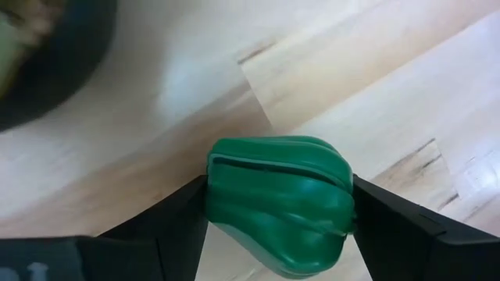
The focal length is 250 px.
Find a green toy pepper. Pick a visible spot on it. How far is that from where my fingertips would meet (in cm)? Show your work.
Where the fingertips would meet: pixel (275, 187), depth ≈ 11.0 cm
Green toy pepper: pixel (280, 202), depth ≈ 7.8 cm
Forward = object depth - fingertip depth = 7.8 - 11.0 = -3.2 cm
Right of the fingertips ≈ -0.2 cm
Down from the fingertips ≈ -0.1 cm
Straight-line distance = √(forward² + right² + down²) = √((-3.2)² + (-0.2)² + (-0.1)²) = 3.2 cm
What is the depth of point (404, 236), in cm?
6.7
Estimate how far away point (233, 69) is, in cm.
11.2
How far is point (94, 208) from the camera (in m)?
0.104
